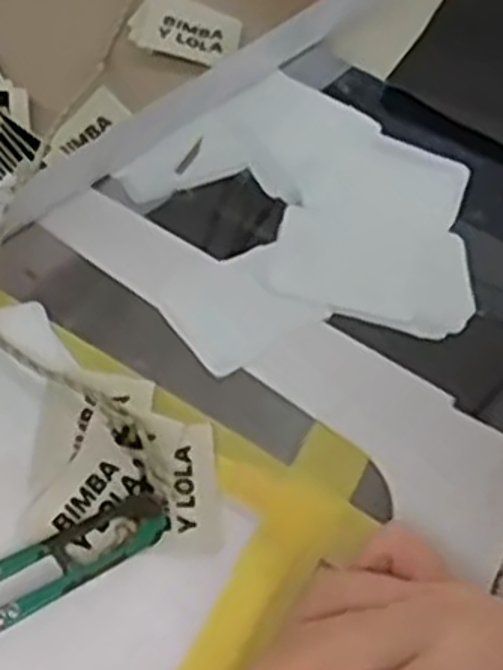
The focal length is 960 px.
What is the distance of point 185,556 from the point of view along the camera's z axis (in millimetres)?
343

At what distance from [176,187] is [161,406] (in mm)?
112

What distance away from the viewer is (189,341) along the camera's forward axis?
1.269 ft

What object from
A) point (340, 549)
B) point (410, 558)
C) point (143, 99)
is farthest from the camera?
point (143, 99)

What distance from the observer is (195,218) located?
420mm

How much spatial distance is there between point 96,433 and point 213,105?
0.18 meters

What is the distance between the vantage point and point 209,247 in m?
0.41

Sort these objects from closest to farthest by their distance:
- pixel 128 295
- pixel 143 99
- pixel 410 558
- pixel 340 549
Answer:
1. pixel 410 558
2. pixel 340 549
3. pixel 128 295
4. pixel 143 99

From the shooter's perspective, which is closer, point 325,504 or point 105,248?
point 325,504

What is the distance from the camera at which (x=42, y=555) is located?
0.33m

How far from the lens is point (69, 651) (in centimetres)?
31.8

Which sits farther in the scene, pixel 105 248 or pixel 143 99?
pixel 143 99

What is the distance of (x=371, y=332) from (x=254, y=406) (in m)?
0.06

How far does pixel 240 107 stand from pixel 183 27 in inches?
2.12

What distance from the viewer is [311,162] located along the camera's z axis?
0.45 meters

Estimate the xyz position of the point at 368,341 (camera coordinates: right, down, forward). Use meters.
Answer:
(0.048, 0.003, 0.406)

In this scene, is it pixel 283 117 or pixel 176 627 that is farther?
pixel 283 117

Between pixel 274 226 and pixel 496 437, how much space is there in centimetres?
12.7

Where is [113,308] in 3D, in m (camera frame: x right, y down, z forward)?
(-0.056, -0.011, 0.388)

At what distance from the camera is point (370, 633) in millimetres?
283

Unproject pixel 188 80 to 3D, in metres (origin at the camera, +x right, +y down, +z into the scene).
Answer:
(-0.030, -0.121, 0.453)

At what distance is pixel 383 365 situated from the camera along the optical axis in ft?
1.32

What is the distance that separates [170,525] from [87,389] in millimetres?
59
